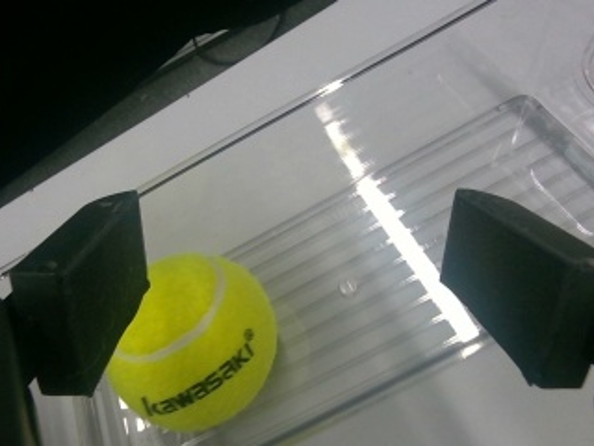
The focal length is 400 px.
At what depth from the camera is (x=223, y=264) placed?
0.163 metres

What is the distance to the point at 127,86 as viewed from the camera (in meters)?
1.061

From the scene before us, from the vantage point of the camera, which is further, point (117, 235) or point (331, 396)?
point (331, 396)

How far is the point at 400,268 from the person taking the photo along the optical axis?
0.190 meters

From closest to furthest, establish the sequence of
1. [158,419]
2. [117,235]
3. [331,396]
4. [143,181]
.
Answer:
[117,235] → [158,419] → [331,396] → [143,181]

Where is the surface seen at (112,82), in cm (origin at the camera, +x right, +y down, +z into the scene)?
(-49.0, -37.3, 103.1)

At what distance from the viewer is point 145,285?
0.325 feet

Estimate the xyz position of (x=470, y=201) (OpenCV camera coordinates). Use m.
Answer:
(0.039, -0.005, 0.095)

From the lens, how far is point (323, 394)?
0.175 m

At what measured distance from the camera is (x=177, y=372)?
0.139m

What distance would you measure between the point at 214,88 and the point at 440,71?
14.1 cm

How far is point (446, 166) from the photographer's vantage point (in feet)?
0.675

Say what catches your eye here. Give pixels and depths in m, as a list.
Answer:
- yellow tennis ball (193, 342): 0.140 m

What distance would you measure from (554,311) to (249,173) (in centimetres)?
18.0

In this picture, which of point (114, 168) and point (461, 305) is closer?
point (461, 305)

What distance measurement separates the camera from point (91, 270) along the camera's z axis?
2.85 inches

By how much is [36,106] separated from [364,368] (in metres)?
1.126
